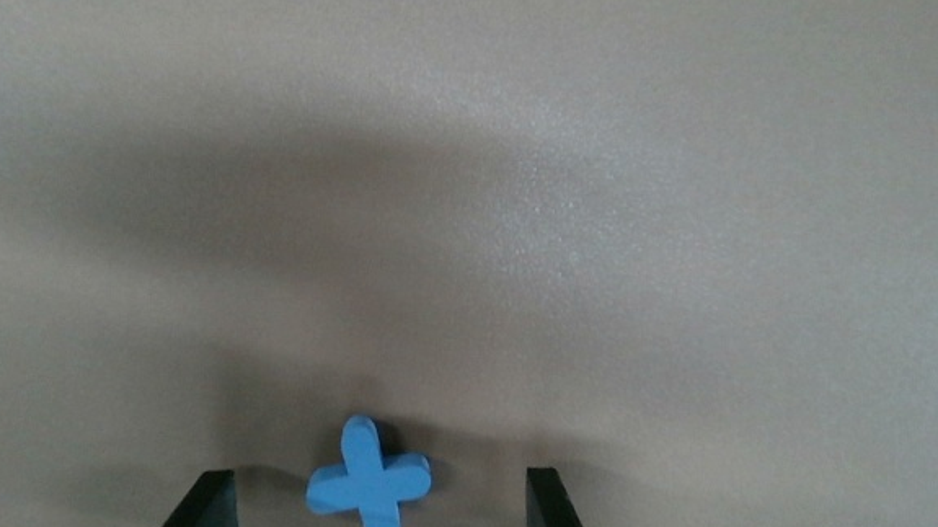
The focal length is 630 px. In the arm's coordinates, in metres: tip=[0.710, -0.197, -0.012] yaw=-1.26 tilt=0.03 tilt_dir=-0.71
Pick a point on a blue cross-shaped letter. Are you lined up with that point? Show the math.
Blue cross-shaped letter: pixel (369, 483)
Going straight down, the gripper lands at: (379, 491)
Error right in the picture ~ -0.001 m
Error up in the picture ~ 0.010 m
Picture right, in the arm's axes = (cos(yaw), sin(yaw)) = (cos(-1.26), sin(-1.26)) = (0.306, -0.952)
Picture up, in the arm's axes = (-sin(yaw), cos(yaw)) = (0.952, 0.306)
Move = error right * picture right + error up * picture up = -0.001 * (0.306, -0.952) + 0.010 * (0.952, 0.306) = (0.009, 0.004) m
Goal = tip + move = (0.710, -0.197) + (0.009, 0.004) = (0.719, -0.193) m
Distance to move = sqrt(0.009**2 + 0.004**2) = 0.010 m
Lined up (within 0.02 m)? 0.010 < 0.02, so yes
